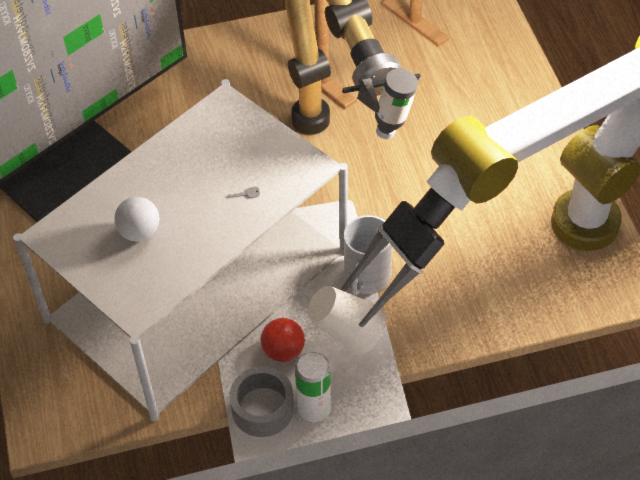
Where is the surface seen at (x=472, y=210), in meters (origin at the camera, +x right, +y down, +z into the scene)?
(0.270, -0.052, 2.186)

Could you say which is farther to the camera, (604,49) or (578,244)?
(604,49)

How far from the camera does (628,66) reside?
1862 mm

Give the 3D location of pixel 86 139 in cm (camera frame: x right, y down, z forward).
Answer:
(-43.2, -18.6, 228.7)

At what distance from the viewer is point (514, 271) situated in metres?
2.11

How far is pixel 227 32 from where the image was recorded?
2462 millimetres

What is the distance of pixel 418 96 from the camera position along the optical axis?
2.35 metres

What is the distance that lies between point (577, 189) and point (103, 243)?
0.79 meters

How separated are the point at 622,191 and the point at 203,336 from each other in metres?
0.73

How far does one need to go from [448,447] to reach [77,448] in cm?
73.8

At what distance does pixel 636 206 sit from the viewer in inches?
123.77

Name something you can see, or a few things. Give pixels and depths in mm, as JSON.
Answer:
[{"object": "ball", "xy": [136, 219], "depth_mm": 1817}, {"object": "can", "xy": [313, 387], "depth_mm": 1846}]

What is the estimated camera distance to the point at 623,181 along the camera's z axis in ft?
6.59

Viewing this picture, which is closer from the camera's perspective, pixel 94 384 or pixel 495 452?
pixel 495 452

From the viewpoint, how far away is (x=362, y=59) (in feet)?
6.34

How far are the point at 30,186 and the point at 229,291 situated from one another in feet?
1.43

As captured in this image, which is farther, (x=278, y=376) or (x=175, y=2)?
(x=175, y=2)

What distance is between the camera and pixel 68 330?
2.04m
